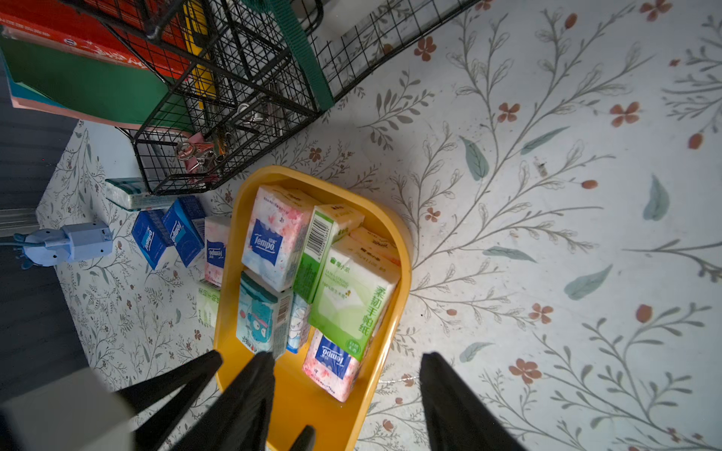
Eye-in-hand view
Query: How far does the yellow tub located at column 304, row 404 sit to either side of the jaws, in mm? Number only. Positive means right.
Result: -51
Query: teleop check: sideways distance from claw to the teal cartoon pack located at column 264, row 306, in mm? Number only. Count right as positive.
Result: -78
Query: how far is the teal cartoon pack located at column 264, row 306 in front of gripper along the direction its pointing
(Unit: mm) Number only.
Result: 108
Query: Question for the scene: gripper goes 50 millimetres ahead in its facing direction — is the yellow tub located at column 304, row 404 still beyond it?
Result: Yes.
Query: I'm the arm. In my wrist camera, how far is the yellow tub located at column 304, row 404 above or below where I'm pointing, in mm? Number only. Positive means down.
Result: +208
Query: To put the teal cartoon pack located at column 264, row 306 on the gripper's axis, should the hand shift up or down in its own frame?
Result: down
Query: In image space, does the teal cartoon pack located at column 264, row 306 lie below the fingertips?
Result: No.
